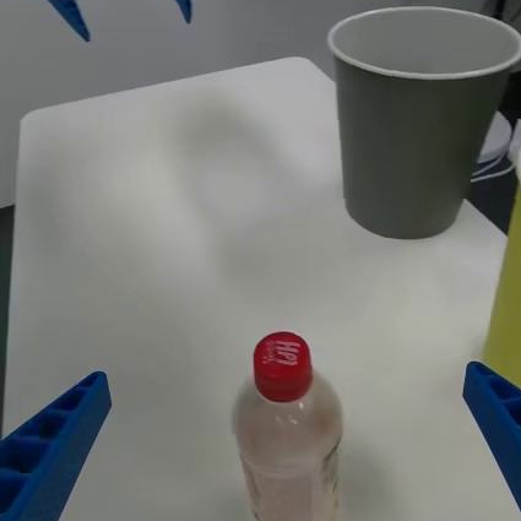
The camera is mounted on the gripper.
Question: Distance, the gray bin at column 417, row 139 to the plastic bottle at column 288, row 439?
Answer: approx 13.9 inches

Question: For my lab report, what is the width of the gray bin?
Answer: 6.8 inches, roughly.

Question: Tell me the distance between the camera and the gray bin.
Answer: Around 20.0 inches.

